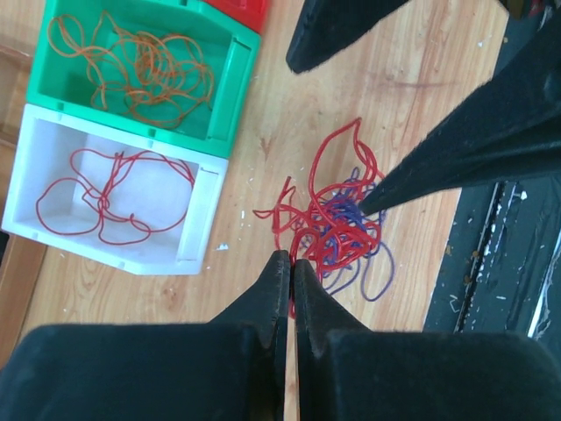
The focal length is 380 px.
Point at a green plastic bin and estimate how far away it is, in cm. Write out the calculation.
Pixel: (61, 88)
Edge pixels: (39, 34), (246, 88)
Apparent size = √((246 − 39)² + (88 − 34)²) = 214 px
Physical size ≈ 18.5 cm
Distance = focal length × physical size ÷ apparent size = 380 × 18.5 ÷ 214 = 32.9 cm
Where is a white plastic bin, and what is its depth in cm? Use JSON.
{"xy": [154, 196], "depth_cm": 41.1}
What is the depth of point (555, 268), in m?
0.371
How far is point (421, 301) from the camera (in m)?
0.391
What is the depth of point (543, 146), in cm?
10.6
